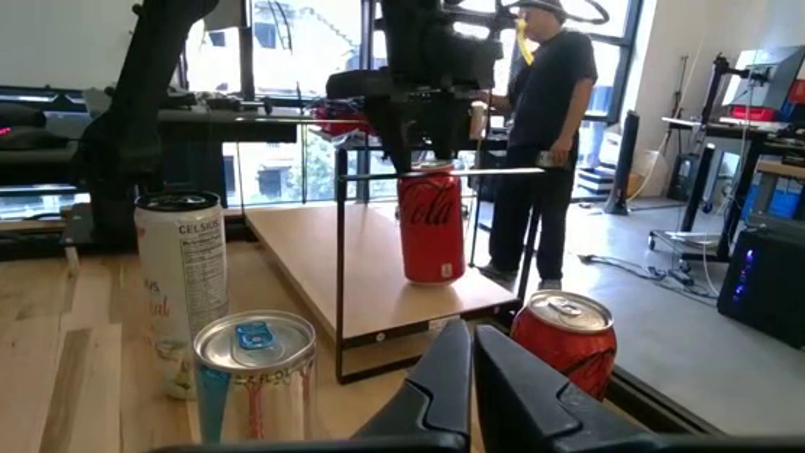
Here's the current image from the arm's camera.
<question>Could you work out how far sideways the hand needs to shift to line up with the white can at pixel (178, 216)?
A: left: 7.2 in B: right: 7.2 in</question>
<answer>A</answer>
<question>What's the sideways correction so the jaws line up with the red cola can at pixel (430, 194) in inches?</question>
<answer>Left: 0.7 in.</answer>
<question>What's the remaining forward stroke to the red cola can at pixel (430, 194)?
A: 3.7 in B: 1.9 in C: 7.1 in D: 13.7 in</question>
<answer>D</answer>
<question>How far forward is the white can at pixel (178, 216), measured from the fingertips along where the gripper points?
A: 17.9 in B: 86.5 in C: 39.3 in D: 8.1 in</question>
<answer>D</answer>
